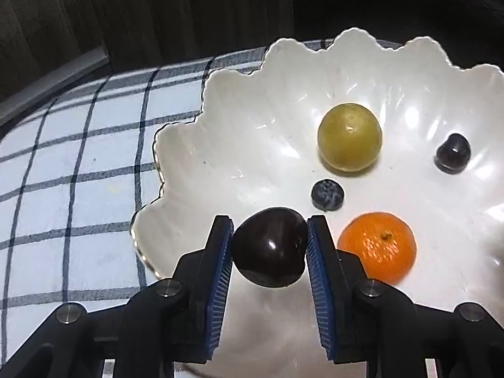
**Question:** Do you know how wide the yellow-green fruit is?
[A] 46 millimetres [B] 105 millimetres [C] 70 millimetres [D] 31 millimetres
**Answer:** A

**Question:** between the dark plum located at (271, 240) and the checked cloth which is further from camera
[A] the dark plum [B] the checked cloth
**Answer:** B

**Question:** What's the distance to the yellow-green fruit from the camera position?
[A] 224 millimetres [B] 150 millimetres
**Answer:** A

